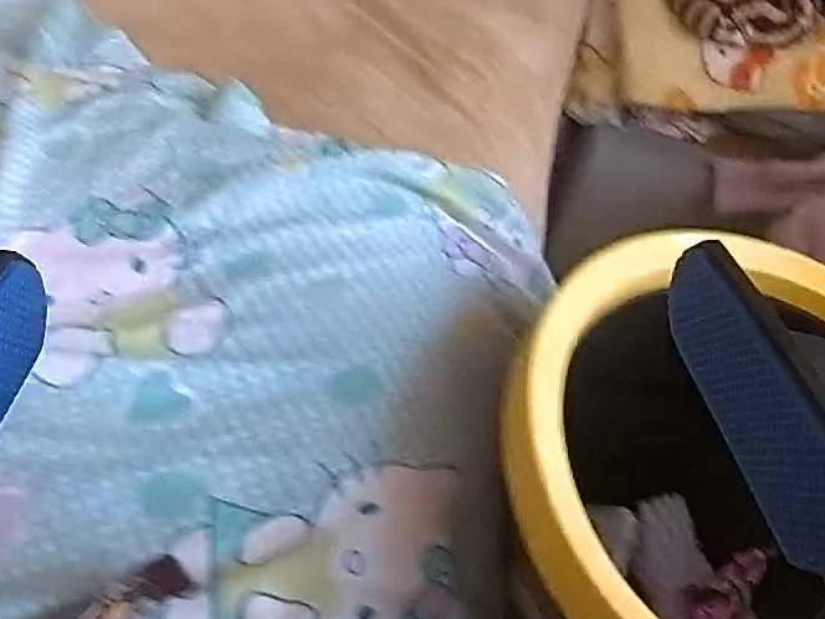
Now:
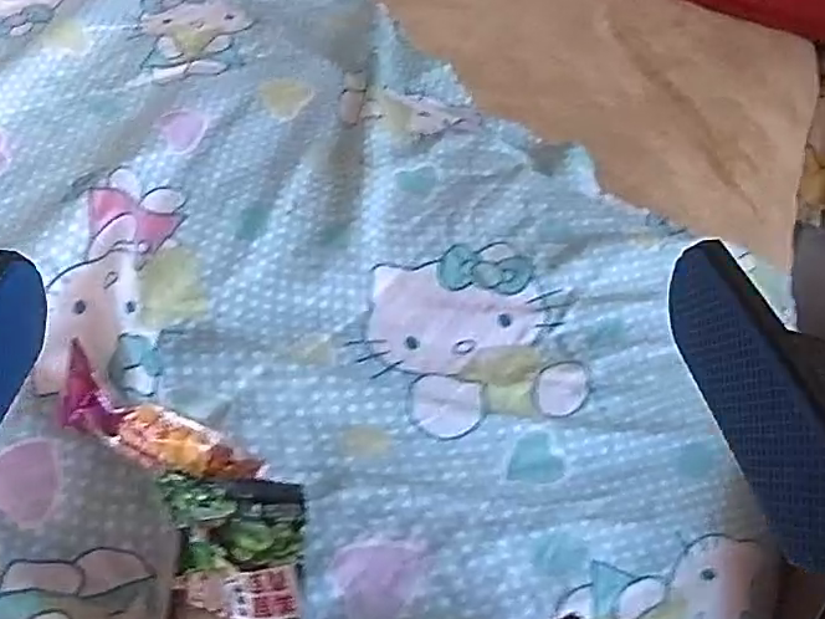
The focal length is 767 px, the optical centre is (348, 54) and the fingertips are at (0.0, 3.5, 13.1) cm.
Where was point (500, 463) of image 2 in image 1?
[119, 405]
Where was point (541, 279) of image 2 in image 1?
[179, 220]
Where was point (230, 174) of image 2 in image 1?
out of view
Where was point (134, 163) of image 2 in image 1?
out of view
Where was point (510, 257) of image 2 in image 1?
[147, 204]
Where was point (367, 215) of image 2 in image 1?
[6, 185]
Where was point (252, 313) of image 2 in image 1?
out of view
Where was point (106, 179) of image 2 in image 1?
out of view
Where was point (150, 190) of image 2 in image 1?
out of view
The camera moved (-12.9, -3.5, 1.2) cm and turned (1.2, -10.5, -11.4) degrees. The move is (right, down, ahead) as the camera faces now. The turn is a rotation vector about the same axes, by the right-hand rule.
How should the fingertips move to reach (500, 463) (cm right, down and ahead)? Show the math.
Match in image 1: (119, 405)
Lens distortion: too large to triangulate
Estimated depth ≈ 27.5 cm
Right of the camera ≈ 6.1 cm
Down from the camera ≈ 16.6 cm
From the fingertips = (right, down, depth) − fingertips = (6.1, 16.6, 27.5) − (0.0, 3.5, 13.1) = (6.1, 13.1, 14.4) cm
Would closing now pinch that exact spot? no
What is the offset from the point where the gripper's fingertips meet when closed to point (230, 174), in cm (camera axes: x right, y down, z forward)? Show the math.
Match in image 1: out of view, so can't triangulate
Estimated depth ≈ 38.7 cm
Right of the camera ≈ -6.1 cm
Down from the camera ≈ 6.2 cm
From the fingertips = (right, down, depth) − fingertips = (-6.1, 6.2, 38.7) − (0.0, 3.5, 13.1) = (-6.1, 2.7, 25.6) cm
Would closing now pinch that exact spot? no
